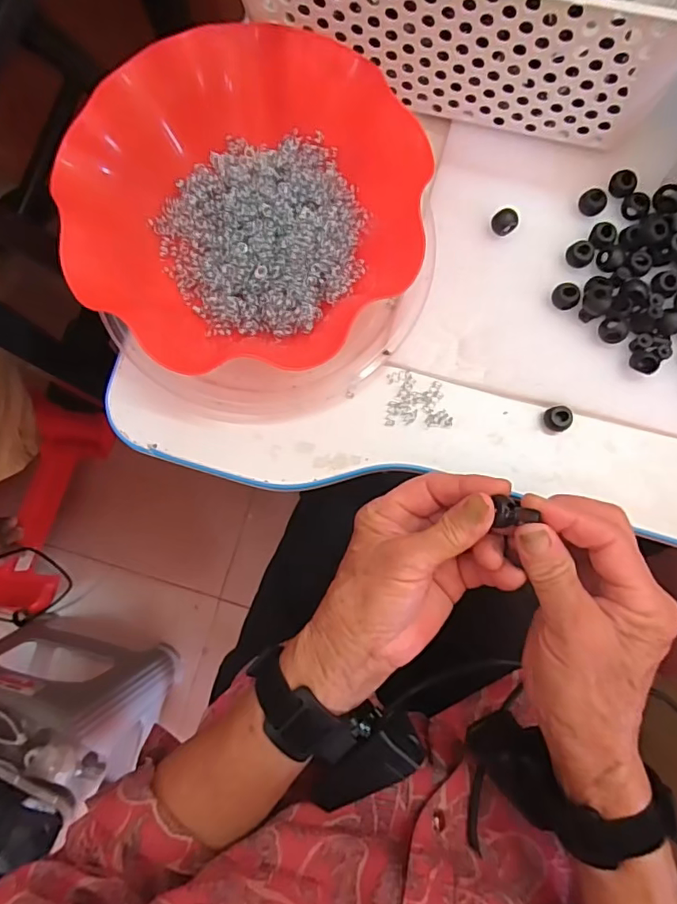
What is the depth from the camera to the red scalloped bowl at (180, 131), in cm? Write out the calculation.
Opposite edges: (50, 178), (433, 178)
Actual size parallel to the image plane ~ 25.5 cm
Size in the image = 433 - 50 = 383 px
Focal length ~ 520 px
Distance from the camera = focal length * actual size / size in the image = 520 * 25.5 / 383 = 34.6 cm
